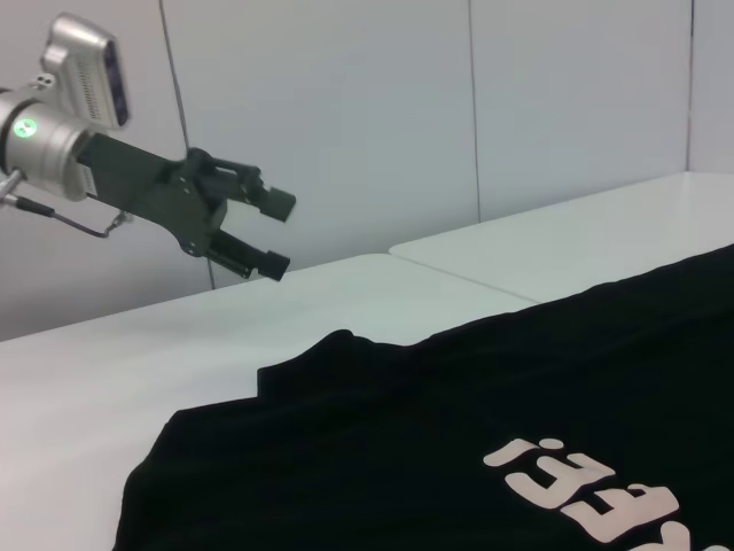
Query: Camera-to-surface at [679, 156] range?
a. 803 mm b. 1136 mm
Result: b
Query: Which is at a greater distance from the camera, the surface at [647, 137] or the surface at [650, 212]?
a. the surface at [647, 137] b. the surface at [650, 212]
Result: a
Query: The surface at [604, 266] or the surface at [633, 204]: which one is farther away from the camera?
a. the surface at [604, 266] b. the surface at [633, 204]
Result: b
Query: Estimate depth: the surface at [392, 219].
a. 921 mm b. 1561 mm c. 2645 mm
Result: a
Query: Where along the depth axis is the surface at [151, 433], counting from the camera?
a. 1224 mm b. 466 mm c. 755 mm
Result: b
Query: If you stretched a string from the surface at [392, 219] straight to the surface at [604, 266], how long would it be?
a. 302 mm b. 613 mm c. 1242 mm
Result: a
